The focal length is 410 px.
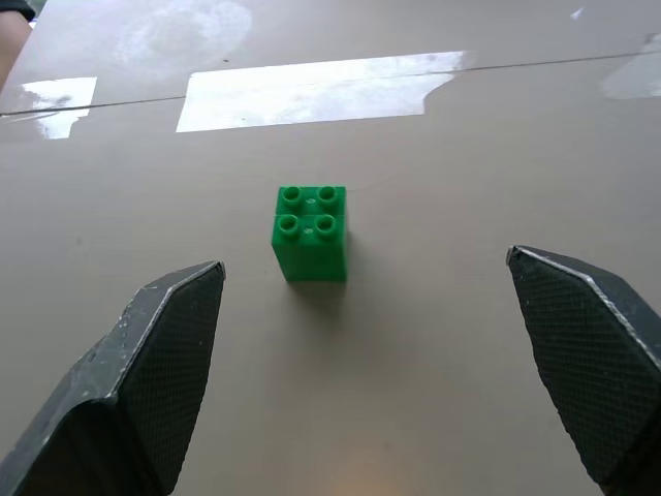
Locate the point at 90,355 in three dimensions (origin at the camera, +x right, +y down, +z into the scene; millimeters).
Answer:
(-37, 16, 61)

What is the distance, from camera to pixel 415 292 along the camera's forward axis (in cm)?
18.6

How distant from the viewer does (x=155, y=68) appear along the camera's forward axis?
0.29m

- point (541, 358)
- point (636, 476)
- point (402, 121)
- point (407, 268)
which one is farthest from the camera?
point (402, 121)

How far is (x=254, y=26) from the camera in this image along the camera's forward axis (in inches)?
12.31

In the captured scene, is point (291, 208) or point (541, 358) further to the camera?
point (291, 208)

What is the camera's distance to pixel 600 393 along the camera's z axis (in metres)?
0.07

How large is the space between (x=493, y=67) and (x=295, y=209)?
18.8cm

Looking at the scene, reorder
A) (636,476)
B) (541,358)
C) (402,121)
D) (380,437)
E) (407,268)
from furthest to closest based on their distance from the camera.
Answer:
(402,121) → (407,268) → (380,437) → (541,358) → (636,476)

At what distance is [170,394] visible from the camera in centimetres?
6.9

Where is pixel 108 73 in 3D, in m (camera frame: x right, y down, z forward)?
(-0.160, -0.127, 0.290)

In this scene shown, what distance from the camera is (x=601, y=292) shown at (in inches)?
2.72

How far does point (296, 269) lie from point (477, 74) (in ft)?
0.61

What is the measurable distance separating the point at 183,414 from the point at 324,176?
6.84 inches

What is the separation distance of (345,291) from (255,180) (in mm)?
87

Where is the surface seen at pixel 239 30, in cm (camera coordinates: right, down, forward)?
(-7.1, -16.9, 31.0)

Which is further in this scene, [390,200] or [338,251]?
[390,200]

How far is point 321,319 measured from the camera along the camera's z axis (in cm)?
18.5

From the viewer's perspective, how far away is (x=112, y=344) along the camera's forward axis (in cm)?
6.3

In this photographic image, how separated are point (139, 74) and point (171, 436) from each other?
0.947 ft

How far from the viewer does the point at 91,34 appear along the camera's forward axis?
12.56 inches

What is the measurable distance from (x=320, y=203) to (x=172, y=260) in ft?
0.28

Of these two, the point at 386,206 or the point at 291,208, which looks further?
the point at 386,206
